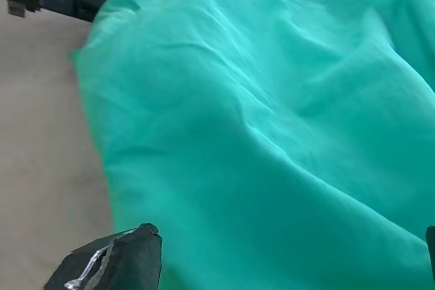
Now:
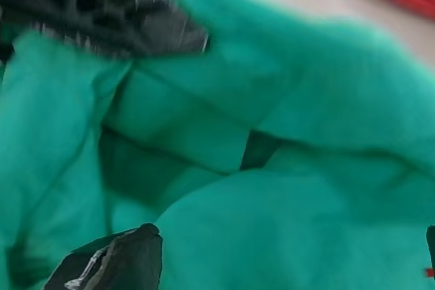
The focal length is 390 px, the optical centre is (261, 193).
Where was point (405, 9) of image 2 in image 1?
out of view
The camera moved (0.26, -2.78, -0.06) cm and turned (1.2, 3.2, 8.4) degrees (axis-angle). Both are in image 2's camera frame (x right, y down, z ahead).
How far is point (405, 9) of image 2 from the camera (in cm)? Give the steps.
In image 1: out of view, so can't triangulate
Estimated depth ~ 31.5 cm
